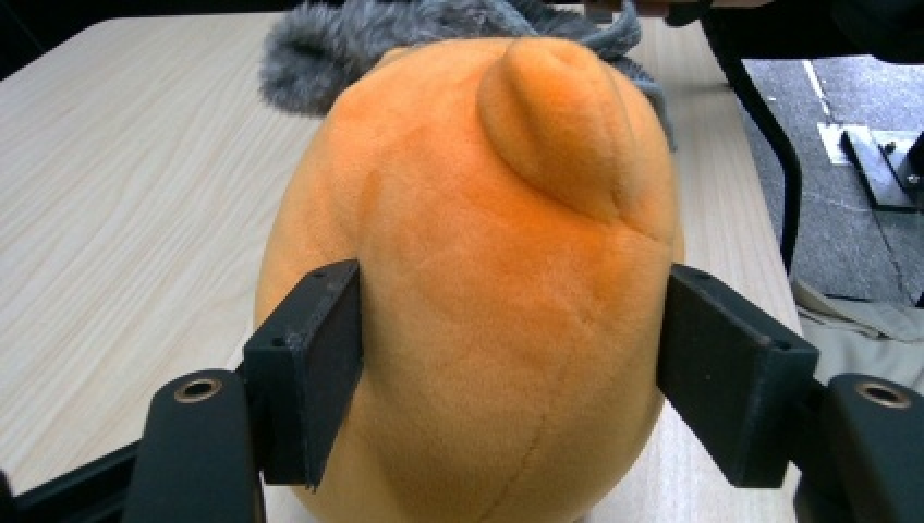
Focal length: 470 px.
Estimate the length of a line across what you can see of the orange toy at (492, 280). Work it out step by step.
Physical span ≈ 8.6 cm
Edge pixels: (260, 280), (665, 280)
Span in the image = 665 - 260 = 405 px
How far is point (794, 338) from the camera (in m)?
0.07
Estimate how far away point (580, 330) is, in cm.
7.8
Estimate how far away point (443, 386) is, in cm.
8.0
